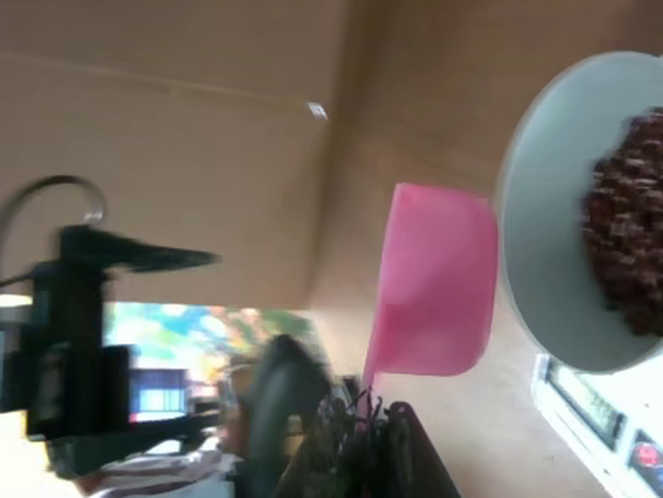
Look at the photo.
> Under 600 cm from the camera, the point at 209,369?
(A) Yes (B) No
(A)
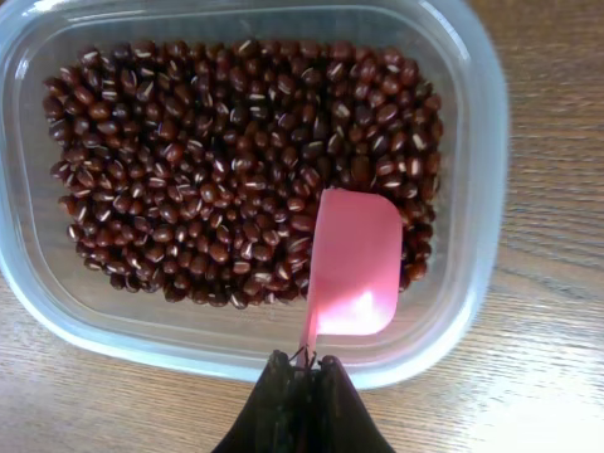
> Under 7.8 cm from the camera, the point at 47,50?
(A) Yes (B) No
(B)
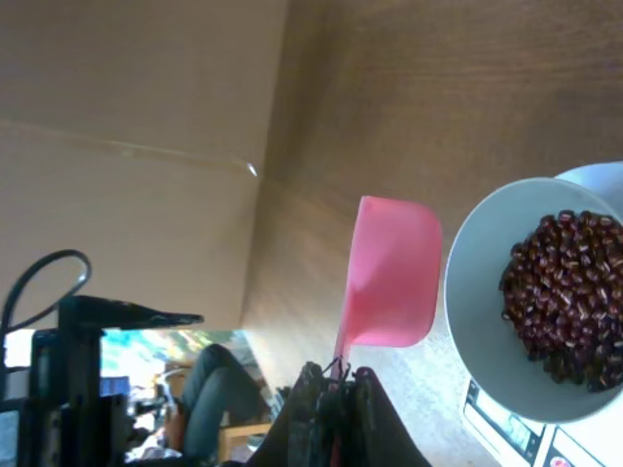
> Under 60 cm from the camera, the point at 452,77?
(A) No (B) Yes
(B)
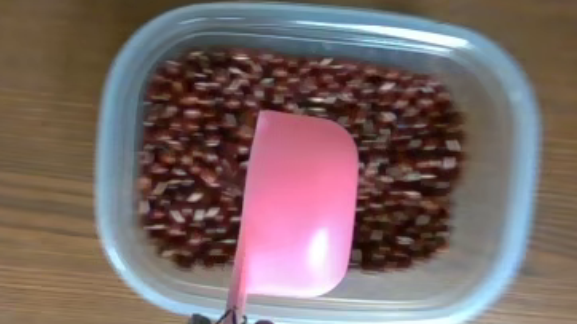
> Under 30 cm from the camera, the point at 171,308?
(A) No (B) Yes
(B)
